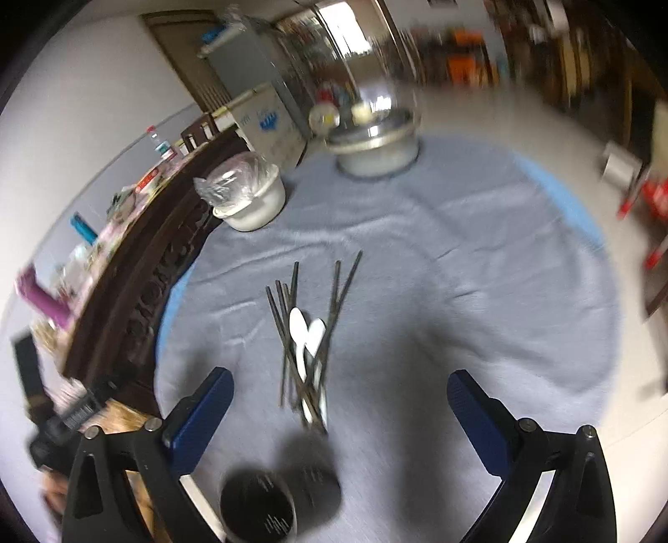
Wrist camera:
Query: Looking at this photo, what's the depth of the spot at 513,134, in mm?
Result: The spot at 513,134 appears at a camera distance of 1384 mm.
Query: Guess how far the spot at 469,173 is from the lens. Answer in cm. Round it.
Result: The distance from the camera to the spot at 469,173 is 40 cm.
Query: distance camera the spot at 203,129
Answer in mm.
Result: Measured from the camera, the spot at 203,129 is 1061 mm away.
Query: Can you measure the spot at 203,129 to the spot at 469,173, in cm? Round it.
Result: The estimated distance from the spot at 469,173 to the spot at 203,129 is 139 cm.
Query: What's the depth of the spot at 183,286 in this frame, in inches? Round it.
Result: In this image, the depth of the spot at 183,286 is roughly 21 in.
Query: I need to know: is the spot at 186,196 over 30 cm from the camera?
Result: yep
